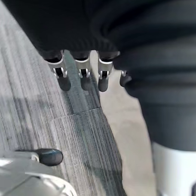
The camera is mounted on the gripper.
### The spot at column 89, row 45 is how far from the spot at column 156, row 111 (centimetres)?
5.5 centimetres

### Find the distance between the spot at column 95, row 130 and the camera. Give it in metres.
0.562 metres

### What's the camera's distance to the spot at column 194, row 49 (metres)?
0.046 metres

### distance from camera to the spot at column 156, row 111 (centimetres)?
6.2 centimetres

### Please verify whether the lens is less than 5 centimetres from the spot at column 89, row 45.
no

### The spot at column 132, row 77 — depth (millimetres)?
65 millimetres

